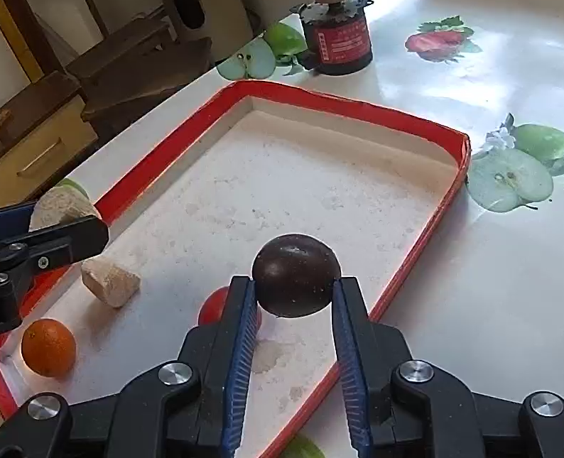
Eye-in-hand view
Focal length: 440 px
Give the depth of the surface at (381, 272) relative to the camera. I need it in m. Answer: ~0.237 metres
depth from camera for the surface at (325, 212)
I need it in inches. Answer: ~10.8 inches
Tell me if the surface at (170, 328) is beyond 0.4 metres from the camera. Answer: No
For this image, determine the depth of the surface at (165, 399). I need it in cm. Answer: ~7.7 centimetres
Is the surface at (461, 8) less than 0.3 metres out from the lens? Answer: No
